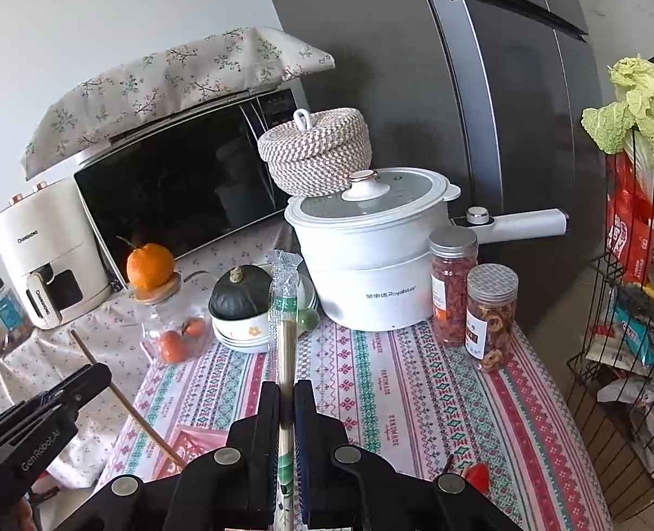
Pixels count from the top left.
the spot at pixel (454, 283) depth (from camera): 0.367 m
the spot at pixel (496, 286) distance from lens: 0.315 m
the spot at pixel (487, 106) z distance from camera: 0.456 m
